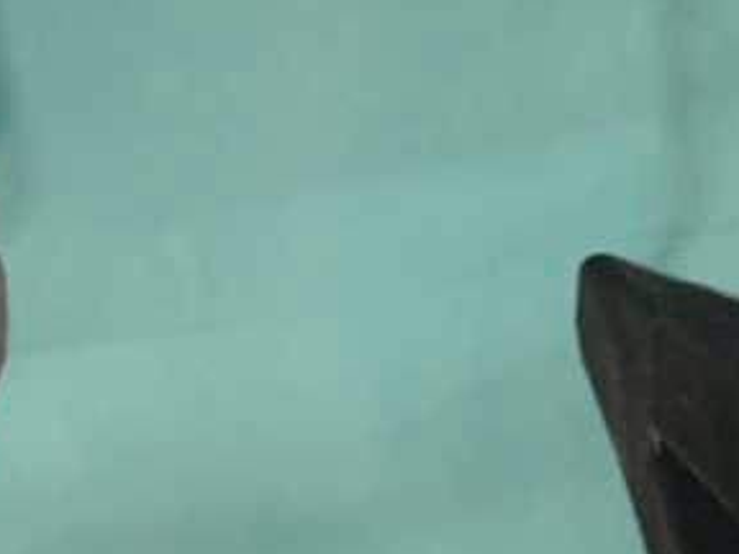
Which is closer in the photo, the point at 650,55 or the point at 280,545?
the point at 650,55

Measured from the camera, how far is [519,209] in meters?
0.45

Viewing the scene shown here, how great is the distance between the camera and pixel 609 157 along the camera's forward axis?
0.45 m

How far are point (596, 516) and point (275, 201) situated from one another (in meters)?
0.15

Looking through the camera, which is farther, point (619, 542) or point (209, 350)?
point (619, 542)

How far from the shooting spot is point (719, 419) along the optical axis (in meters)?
0.13

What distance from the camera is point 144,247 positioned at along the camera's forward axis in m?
0.44

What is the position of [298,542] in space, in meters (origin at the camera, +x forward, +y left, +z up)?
(0.499, 0.021, -0.081)

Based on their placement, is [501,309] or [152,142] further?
[501,309]

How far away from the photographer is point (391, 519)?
1.639 feet

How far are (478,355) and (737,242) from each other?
0.261 feet

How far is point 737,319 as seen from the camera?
13.8 cm

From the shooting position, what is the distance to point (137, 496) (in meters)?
0.48

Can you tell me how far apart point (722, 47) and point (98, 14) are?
6.46 inches

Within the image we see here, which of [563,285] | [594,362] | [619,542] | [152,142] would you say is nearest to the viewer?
[594,362]

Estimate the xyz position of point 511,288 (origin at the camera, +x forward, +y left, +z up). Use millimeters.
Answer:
(465, -40, -3)

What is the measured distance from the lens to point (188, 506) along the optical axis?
485mm

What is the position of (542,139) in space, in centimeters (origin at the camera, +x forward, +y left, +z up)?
(44.2, -4.6, 3.7)

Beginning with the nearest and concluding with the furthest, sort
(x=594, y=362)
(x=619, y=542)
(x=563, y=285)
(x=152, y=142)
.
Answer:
(x=594, y=362), (x=152, y=142), (x=563, y=285), (x=619, y=542)

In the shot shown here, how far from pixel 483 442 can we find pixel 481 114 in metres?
0.11

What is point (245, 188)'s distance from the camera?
43.5 cm

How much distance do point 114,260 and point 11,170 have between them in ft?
0.12

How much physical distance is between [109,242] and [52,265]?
0.02 m
